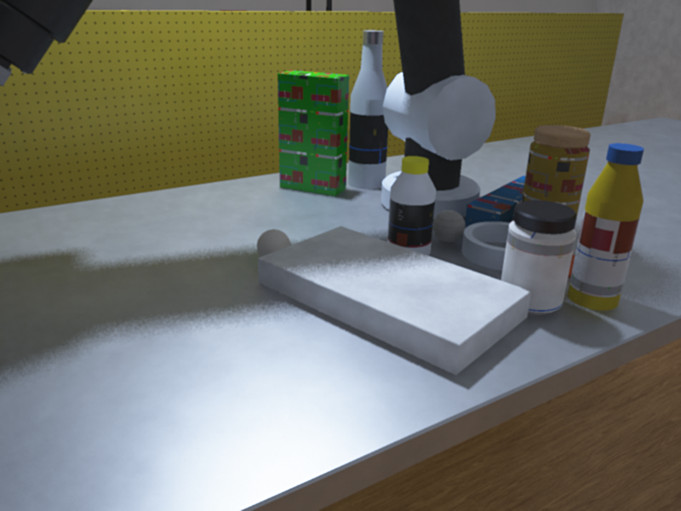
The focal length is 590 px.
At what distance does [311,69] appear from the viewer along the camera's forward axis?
1168mm

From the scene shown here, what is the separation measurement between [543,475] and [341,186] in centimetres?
98.3

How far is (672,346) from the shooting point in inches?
79.53

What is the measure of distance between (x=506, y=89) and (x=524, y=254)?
1.033 m

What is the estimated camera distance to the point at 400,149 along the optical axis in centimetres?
136.0

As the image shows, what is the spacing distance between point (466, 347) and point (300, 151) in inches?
19.59

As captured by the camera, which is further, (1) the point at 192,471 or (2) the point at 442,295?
(2) the point at 442,295

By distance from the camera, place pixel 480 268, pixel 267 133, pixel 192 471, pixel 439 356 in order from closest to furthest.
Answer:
pixel 192 471
pixel 439 356
pixel 480 268
pixel 267 133

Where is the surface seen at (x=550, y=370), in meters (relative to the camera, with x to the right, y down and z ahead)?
(0.174, 0.096, 0.492)

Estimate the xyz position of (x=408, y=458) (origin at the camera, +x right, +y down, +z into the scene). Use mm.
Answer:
(48, 144, 423)

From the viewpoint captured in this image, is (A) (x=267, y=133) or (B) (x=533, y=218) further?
(A) (x=267, y=133)

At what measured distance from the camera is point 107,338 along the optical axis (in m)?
0.522

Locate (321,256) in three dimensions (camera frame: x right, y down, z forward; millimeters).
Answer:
(-20, 1, 620)

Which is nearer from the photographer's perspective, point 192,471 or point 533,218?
point 192,471

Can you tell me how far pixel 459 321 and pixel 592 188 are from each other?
19.5 cm

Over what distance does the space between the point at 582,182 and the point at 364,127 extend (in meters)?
0.331

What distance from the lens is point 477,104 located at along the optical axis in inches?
30.25

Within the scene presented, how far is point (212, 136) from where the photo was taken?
1108 mm

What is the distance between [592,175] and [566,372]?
2.098ft

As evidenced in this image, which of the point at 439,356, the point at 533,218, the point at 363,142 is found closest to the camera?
the point at 439,356

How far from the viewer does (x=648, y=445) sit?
1.567 meters

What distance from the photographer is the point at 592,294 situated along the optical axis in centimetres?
58.6

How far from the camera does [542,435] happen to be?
1594 mm
